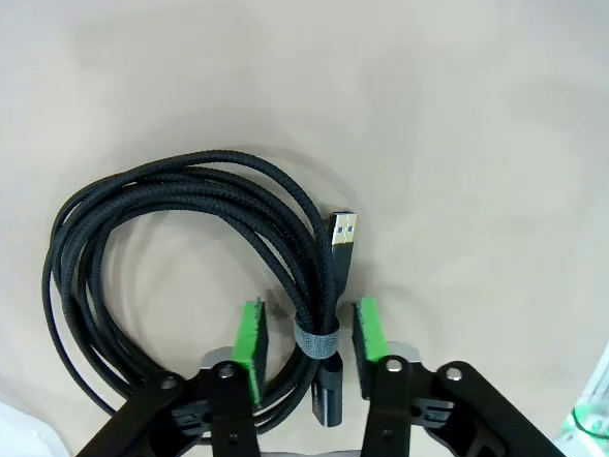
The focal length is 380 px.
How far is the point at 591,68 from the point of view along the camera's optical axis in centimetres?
12.5

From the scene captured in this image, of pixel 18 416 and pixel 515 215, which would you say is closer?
pixel 515 215

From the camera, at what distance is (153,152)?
14.4 cm

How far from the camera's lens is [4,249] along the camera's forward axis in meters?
0.161

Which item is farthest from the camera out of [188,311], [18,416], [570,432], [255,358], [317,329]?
[570,432]

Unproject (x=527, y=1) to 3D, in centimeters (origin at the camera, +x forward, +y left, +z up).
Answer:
(11.9, -9.5, 9.8)

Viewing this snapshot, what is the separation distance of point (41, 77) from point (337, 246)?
0.514 ft

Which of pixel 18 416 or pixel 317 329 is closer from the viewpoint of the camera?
pixel 317 329

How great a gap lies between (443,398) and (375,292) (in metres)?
0.068

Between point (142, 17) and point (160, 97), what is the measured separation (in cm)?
3.7

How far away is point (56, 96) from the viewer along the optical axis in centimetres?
13.7

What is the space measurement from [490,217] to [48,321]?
0.705 ft

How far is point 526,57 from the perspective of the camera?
127mm

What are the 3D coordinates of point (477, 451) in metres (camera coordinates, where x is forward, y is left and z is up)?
(0.085, -0.049, -0.063)

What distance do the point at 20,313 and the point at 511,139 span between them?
0.895 ft

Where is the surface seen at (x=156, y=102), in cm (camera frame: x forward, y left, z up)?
(13.8, 6.0, 5.1)

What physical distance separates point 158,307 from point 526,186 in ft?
0.582

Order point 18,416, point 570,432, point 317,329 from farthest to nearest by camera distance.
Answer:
point 570,432, point 18,416, point 317,329

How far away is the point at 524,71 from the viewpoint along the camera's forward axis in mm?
129

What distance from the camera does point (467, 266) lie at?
0.512ft

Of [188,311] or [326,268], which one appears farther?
[188,311]

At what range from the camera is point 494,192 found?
0.478ft

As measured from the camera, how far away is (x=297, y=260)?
13.9 cm
